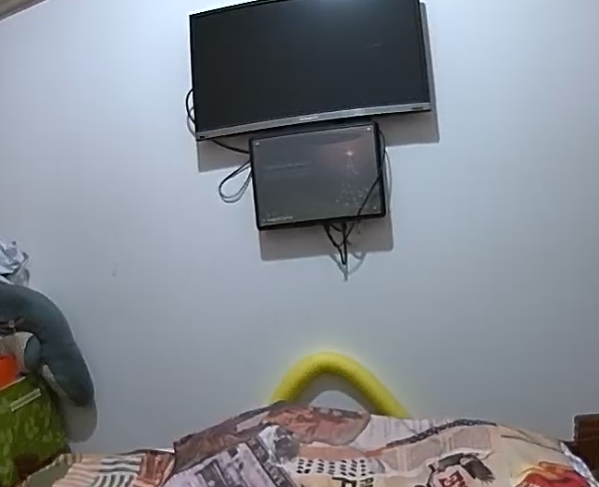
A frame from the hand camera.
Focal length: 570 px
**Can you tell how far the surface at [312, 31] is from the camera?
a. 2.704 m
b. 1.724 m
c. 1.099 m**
b

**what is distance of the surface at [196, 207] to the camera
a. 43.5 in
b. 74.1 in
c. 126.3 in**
b

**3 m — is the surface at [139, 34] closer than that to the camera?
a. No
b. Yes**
b

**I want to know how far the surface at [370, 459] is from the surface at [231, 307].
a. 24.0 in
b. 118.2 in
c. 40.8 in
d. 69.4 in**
c

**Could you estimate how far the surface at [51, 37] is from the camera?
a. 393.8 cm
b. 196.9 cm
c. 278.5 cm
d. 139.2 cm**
b

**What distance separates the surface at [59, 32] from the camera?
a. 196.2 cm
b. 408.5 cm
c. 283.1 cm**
a

